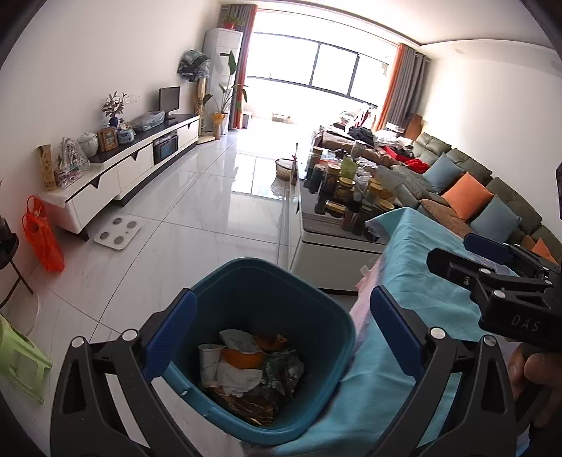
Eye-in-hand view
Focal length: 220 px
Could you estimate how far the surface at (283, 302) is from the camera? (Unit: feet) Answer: 1.0 feet
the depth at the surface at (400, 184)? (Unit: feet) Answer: 3.4 feet
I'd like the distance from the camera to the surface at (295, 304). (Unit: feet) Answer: 0.9 feet
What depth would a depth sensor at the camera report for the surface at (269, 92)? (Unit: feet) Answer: 13.9 feet
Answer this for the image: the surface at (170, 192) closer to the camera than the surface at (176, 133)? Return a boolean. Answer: true
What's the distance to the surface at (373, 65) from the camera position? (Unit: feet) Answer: 12.0 feet
